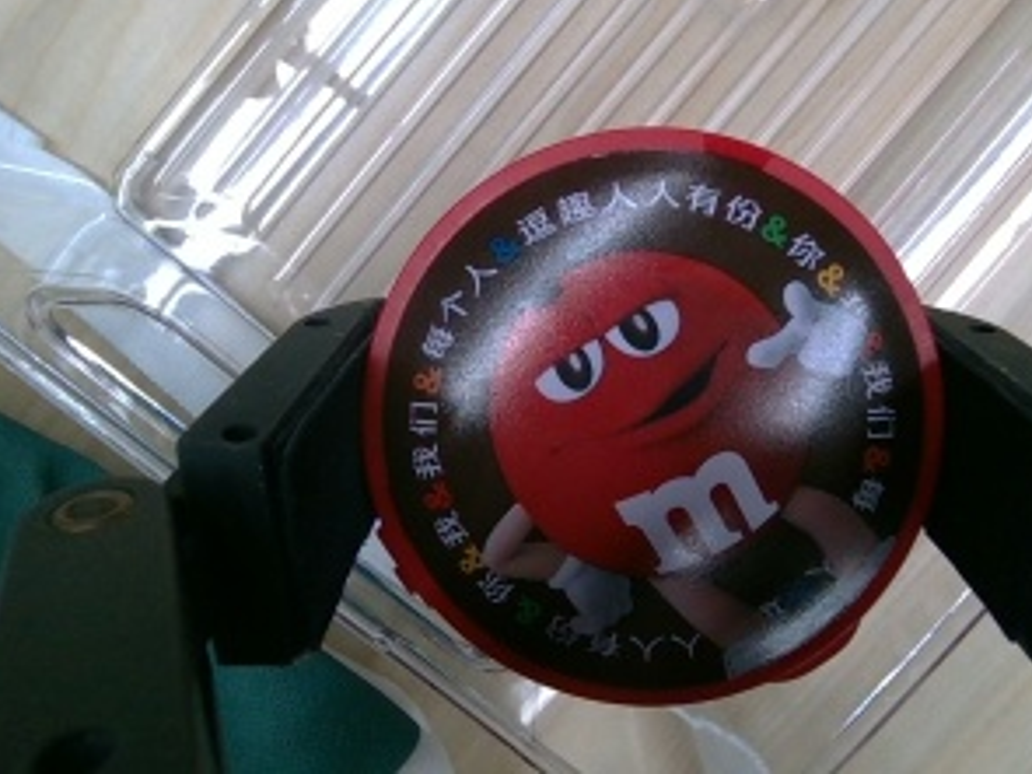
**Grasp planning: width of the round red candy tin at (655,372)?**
Somewhere near 56mm.

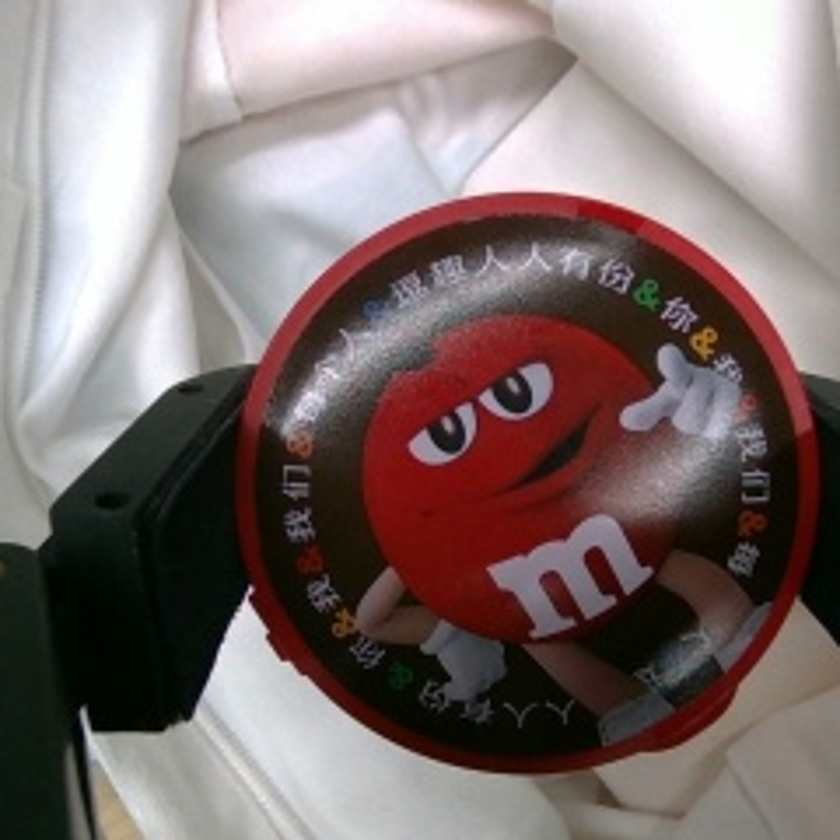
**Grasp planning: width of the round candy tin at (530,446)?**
Somewhere near 56mm.

